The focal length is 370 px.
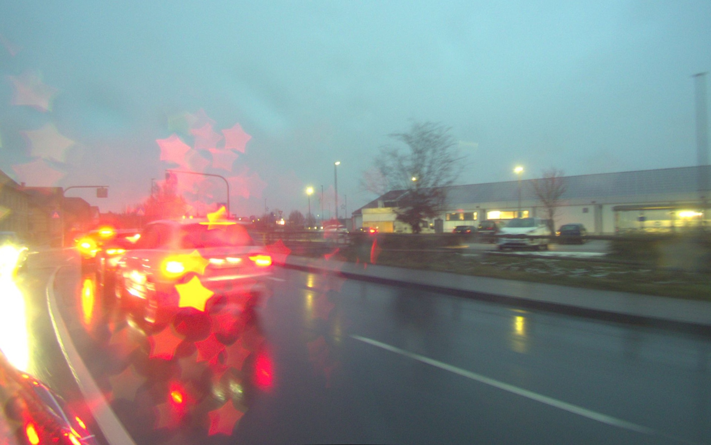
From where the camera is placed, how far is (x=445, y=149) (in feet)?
62.2

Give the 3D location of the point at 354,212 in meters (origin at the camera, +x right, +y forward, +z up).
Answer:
(0.86, 65.49, 1.47)

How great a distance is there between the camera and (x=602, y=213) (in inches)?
1522

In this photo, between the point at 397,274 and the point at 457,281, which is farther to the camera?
the point at 397,274

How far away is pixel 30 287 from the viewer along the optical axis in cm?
998

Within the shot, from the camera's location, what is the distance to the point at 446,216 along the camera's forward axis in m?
20.7

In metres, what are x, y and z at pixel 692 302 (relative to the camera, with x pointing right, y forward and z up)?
(6.18, 6.67, -1.42)

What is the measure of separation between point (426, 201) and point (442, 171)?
5.97ft

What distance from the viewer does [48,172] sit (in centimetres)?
3401

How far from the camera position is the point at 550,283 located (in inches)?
340

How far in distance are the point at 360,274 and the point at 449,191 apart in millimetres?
12221

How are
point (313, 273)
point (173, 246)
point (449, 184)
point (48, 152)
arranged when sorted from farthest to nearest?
point (48, 152) > point (449, 184) > point (313, 273) > point (173, 246)

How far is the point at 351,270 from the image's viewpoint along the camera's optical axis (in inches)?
490

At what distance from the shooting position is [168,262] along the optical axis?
531cm

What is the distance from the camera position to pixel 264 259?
5943mm

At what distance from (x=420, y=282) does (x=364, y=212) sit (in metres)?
47.6

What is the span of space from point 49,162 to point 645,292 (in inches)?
1704

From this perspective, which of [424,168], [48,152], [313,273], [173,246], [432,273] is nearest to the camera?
[173,246]

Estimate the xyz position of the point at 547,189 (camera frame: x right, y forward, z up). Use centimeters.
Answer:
(1630, 3056, 255)

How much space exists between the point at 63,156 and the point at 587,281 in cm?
4217

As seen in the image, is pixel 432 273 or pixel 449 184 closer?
pixel 432 273

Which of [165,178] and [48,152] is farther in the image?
[48,152]

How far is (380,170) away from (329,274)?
10.2 m
